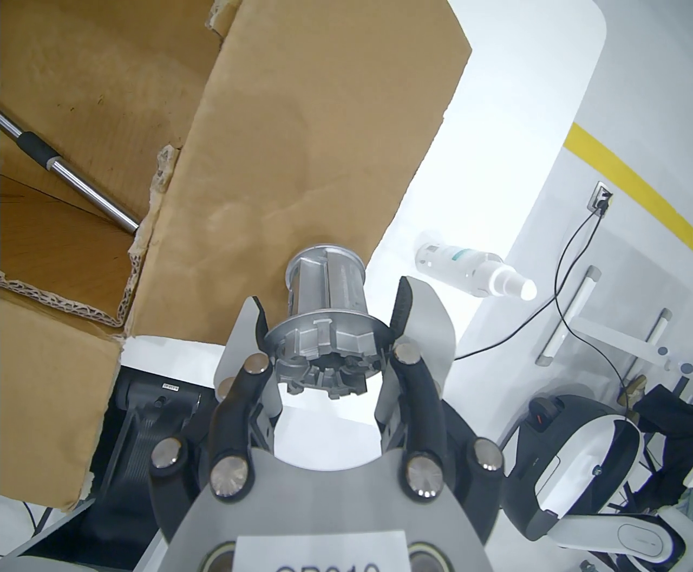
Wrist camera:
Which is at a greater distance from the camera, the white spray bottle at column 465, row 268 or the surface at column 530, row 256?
surface at column 530, row 256
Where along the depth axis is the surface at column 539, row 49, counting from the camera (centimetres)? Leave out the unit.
27.0
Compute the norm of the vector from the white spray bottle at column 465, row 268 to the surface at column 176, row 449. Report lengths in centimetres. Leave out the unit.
22.9
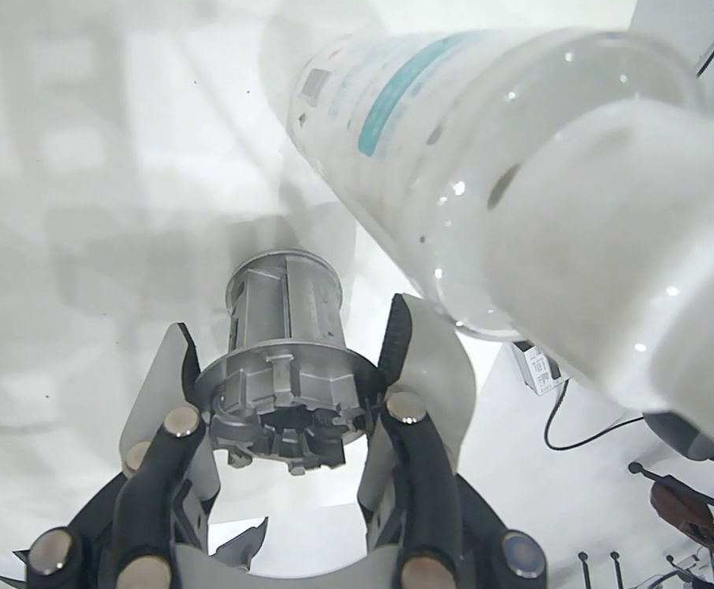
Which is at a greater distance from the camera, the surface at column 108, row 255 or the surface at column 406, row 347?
surface at column 108, row 255
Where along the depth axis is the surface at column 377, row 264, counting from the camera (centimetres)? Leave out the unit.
16.9
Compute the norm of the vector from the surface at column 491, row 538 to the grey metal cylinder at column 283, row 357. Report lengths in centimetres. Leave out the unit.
5.4
